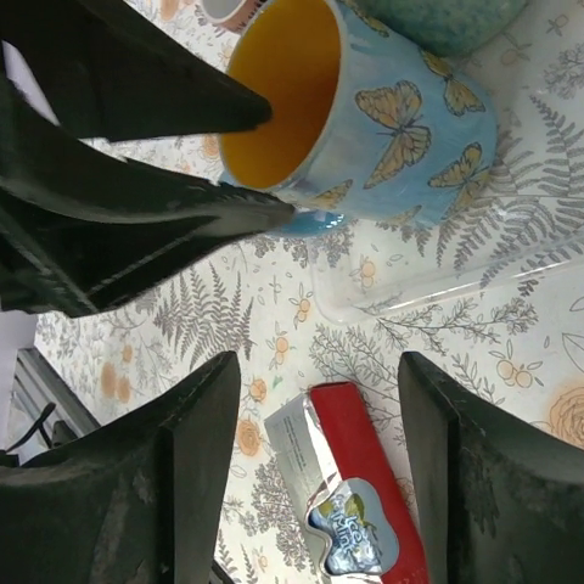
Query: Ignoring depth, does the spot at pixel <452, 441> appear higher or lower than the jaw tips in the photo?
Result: lower
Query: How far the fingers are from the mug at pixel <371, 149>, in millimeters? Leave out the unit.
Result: 99
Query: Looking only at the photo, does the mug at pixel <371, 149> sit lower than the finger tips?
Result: no
